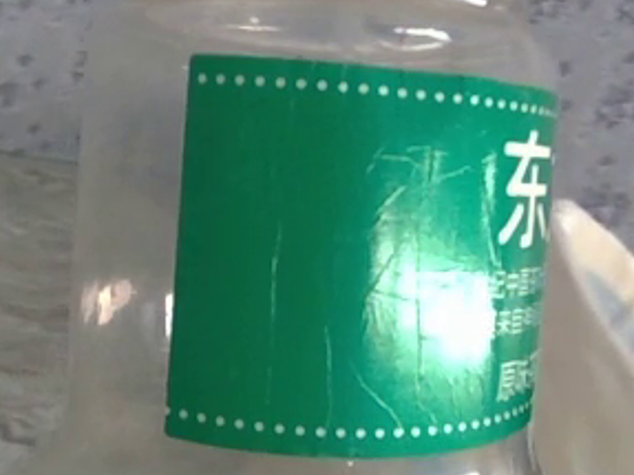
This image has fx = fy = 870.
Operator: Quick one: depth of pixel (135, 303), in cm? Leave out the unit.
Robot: 7.9
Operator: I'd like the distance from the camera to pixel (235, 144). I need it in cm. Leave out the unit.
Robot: 7.3
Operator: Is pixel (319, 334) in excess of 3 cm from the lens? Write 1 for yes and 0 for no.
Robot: 1
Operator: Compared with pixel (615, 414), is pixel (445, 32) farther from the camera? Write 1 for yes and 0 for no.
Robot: 0
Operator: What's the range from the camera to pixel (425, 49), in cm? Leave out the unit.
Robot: 7.8
